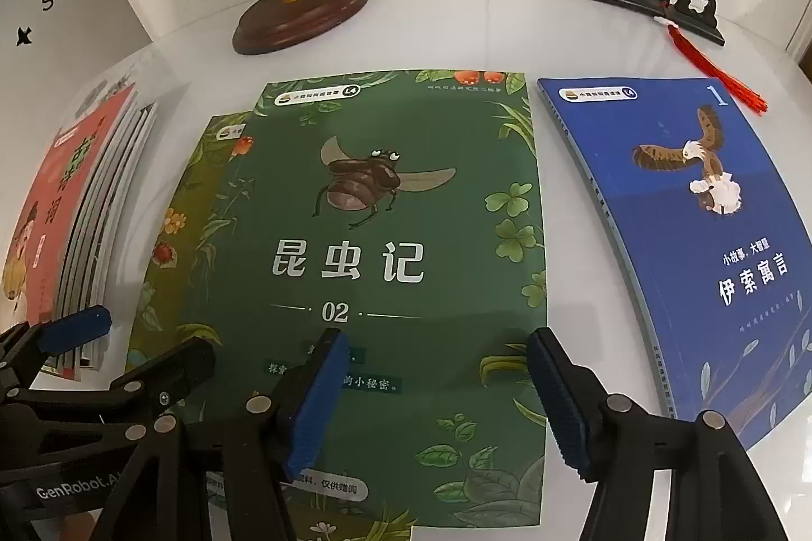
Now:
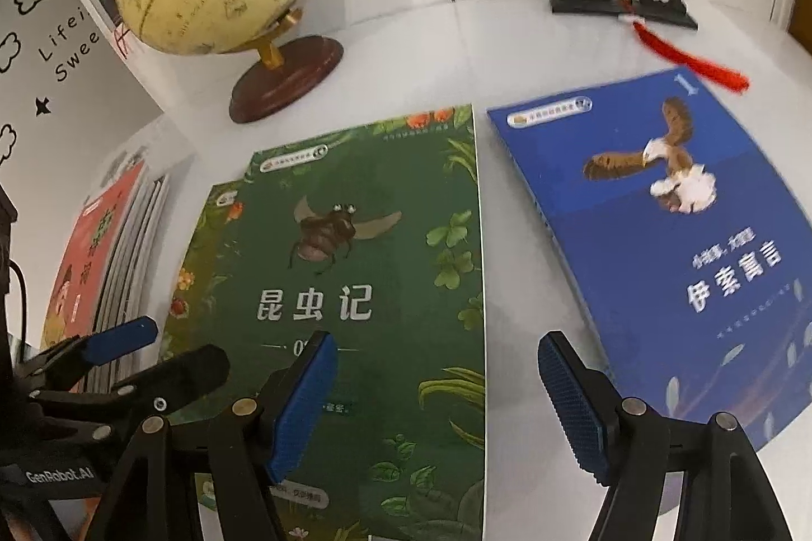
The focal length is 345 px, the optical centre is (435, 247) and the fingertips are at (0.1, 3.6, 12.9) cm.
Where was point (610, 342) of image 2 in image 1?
[660, 323]
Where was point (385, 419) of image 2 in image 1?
[439, 397]
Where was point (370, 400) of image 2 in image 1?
[421, 375]
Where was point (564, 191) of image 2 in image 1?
[616, 174]
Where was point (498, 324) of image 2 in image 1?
[560, 302]
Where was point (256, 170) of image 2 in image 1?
[269, 103]
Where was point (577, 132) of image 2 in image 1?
[624, 119]
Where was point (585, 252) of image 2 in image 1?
[638, 236]
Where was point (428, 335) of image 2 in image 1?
[490, 308]
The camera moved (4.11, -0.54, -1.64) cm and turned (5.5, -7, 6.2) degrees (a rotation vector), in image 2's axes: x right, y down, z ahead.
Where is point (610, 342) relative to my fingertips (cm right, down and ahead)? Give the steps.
In image 1: (660, 323)
Lens distortion: too large to triangulate
Depth ≈ 12.1 cm
Right of the camera ≈ 7.0 cm
Down from the camera ≈ 3.8 cm
From the fingertips = (right, down, depth) - fingertips = (7.0, 3.8, 12.1) - (0.1, 3.6, 12.9) = (6.9, 0.2, -0.8) cm
Is that point where the fingertips would close? no
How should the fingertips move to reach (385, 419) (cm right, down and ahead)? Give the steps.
In image 1: (439, 397)
Lens distortion: large, but it has little effect on this depth
With the camera's turn undone = (439, 397) rotated by (-5.5, 7, -6.2) degrees = (502, 437)
Parallax in x = 502 - 385 = 117 px
Pixels from centre = 502 - 435 = 67 px
Depth = (focal length × move right - pixels from centre × move ahead) / parallax = (345 × 4.11 - 67 × (-1.64)) / 117 = (1417.95 - (-109.88)) / 117 = 1527.83 / 117 = 13.1 cm
Right of the camera ≈ -2.1 cm
Down from the camera ≈ 7.2 cm
From the fingertips = (right, down, depth) - fingertips = (-2.1, 7.2, 13.1) - (0.1, 3.6, 12.9) = (-2.2, 3.6, 0.2) cm
Is that point where the fingertips would close? no
